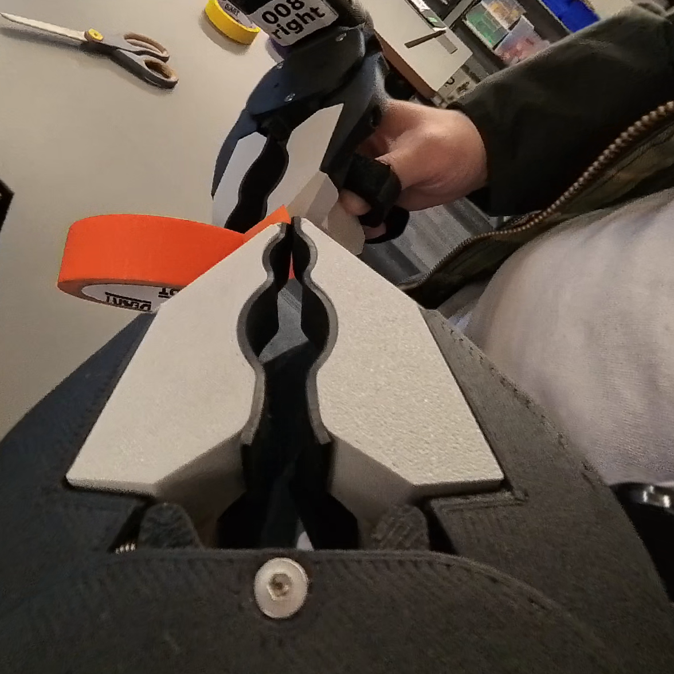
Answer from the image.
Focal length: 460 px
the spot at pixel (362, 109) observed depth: 7.4 in.
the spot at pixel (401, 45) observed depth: 52.4 in.
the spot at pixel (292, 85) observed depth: 8.8 in.
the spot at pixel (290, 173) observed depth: 7.6 in.
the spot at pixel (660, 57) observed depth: 10.6 in.
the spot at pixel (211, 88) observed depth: 23.5 in.
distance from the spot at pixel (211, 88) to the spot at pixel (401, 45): 39.1 in.
